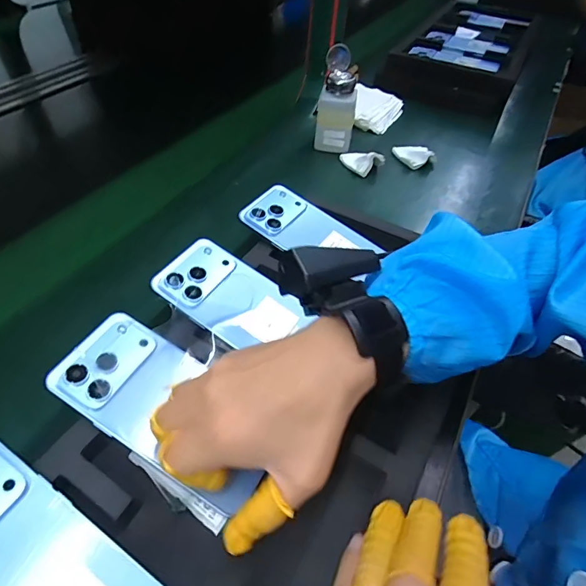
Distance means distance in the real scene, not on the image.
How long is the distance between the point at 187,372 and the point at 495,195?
454 millimetres

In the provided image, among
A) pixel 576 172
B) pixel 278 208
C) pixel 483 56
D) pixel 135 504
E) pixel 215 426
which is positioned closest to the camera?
pixel 215 426

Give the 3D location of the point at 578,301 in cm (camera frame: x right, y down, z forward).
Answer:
(18.1, 0.5, 27.2)

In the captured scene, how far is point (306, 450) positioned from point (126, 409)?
0.137 meters

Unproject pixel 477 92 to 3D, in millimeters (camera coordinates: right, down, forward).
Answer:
(307, -335, 689)

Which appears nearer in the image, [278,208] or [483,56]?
[278,208]

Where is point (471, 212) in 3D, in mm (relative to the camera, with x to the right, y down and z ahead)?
(219, -100, 515)

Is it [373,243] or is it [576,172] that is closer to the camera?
[373,243]

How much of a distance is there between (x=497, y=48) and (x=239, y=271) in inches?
28.98

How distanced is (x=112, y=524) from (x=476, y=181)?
561 millimetres

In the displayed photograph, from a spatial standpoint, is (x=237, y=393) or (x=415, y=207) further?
(x=415, y=207)

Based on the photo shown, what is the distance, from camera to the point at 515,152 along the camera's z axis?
0.643m

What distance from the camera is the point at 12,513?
9.57 inches

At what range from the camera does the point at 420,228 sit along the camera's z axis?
1.530 feet

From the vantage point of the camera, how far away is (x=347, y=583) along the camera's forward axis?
211mm

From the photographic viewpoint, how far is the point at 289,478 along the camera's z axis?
229mm

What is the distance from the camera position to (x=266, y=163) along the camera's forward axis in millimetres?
598

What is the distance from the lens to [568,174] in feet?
2.813

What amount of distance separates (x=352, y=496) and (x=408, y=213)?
0.330 m

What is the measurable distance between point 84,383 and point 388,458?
21.7cm

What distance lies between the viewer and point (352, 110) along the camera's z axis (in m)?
0.547

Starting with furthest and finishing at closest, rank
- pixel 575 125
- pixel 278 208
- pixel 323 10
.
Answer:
pixel 575 125, pixel 323 10, pixel 278 208

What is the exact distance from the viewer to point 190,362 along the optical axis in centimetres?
32.0
